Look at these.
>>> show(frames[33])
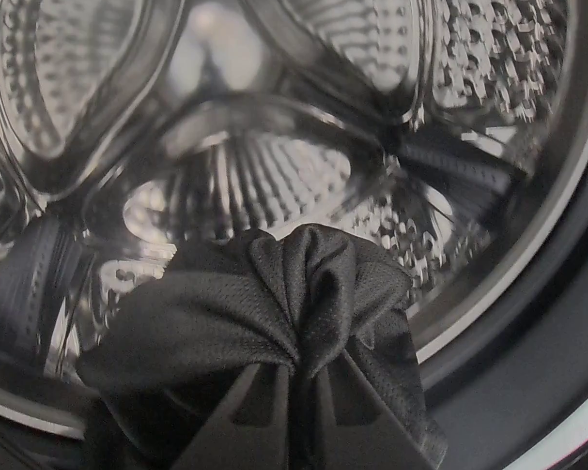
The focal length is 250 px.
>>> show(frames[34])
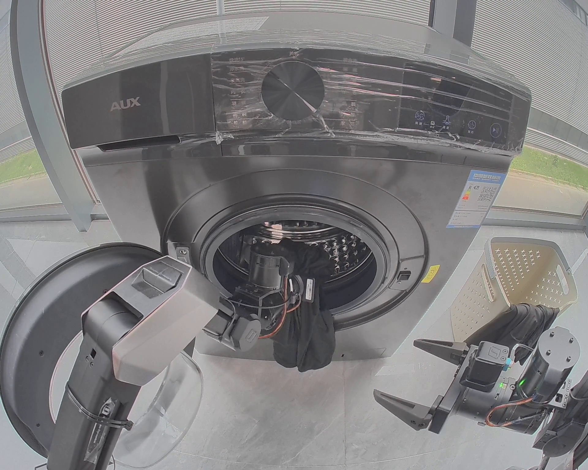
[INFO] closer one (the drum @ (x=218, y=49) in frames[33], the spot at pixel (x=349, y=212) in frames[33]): drum @ (x=218, y=49) in frames[33]
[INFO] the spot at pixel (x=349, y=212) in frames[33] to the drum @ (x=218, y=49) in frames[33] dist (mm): 243
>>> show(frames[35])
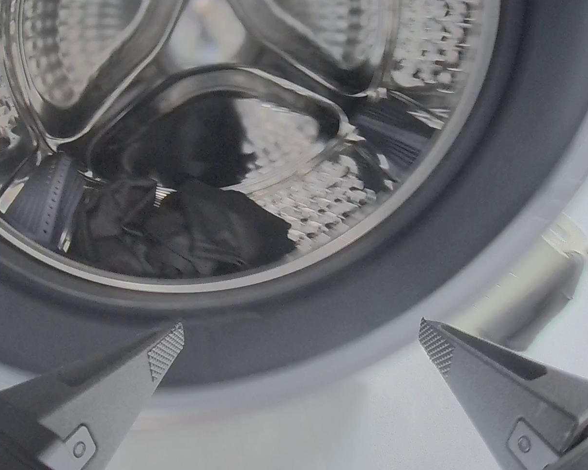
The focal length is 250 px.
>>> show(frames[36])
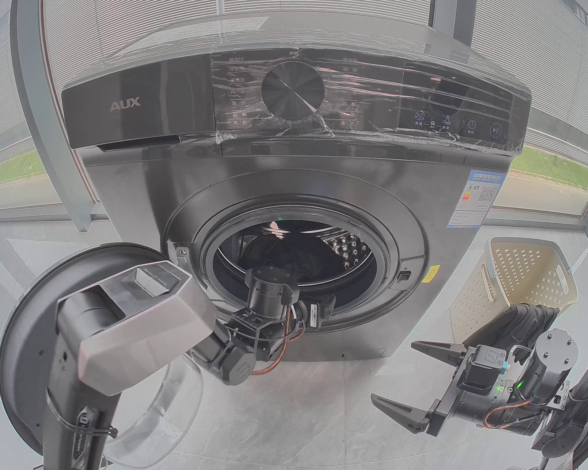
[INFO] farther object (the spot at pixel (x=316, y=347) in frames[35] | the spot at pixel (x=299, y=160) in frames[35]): spot at pixel (x=299, y=160) in frames[35]
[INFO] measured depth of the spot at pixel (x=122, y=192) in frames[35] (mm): 242
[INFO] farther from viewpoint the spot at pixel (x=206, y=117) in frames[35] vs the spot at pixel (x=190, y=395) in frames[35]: spot at pixel (x=206, y=117) in frames[35]
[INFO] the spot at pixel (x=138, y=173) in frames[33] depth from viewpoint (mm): 232
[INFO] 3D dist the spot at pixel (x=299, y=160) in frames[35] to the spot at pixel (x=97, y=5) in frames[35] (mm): 341
